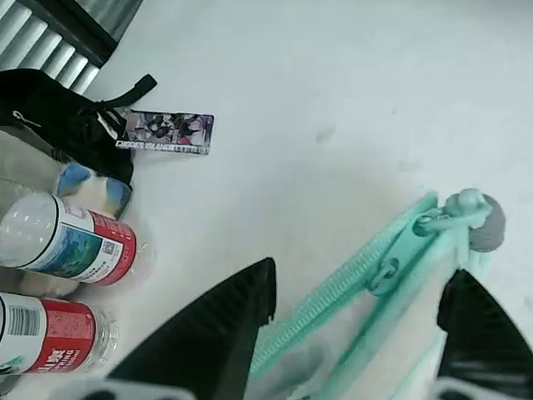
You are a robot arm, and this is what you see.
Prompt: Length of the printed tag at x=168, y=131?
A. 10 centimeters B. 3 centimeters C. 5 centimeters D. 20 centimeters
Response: A. 10 centimeters

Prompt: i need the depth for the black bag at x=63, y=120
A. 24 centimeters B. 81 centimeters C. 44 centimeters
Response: C. 44 centimeters

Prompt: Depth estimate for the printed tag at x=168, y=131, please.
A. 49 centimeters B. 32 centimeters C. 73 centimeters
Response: A. 49 centimeters

